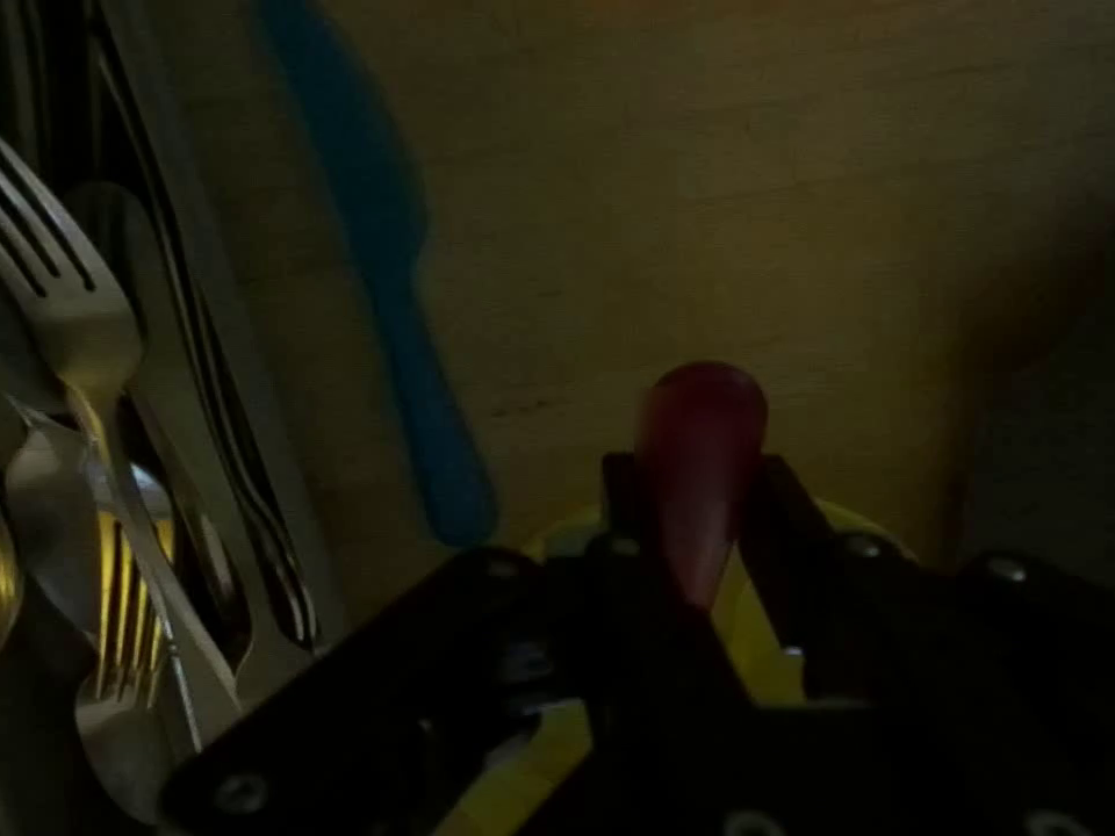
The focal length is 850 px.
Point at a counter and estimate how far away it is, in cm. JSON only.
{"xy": [599, 233], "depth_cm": 23.9}
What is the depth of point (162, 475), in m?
0.235
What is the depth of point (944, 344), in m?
0.262
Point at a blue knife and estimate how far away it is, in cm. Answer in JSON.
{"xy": [378, 220], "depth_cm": 23.2}
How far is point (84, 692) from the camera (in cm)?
28.5
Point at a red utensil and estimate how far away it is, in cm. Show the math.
Location: (706, 401)
Opposite edges: (643, 473), (747, 494)
Size in pixels = √((747 − 643)² + (494 − 473)²) = 106 px
Actual size ≈ 1.9 cm
Distance from the camera = focal length × actual size ÷ size in pixels = 850 × 1.9 ÷ 106 = 15.2 cm
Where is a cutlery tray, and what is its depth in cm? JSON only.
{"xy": [238, 338], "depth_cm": 20.2}
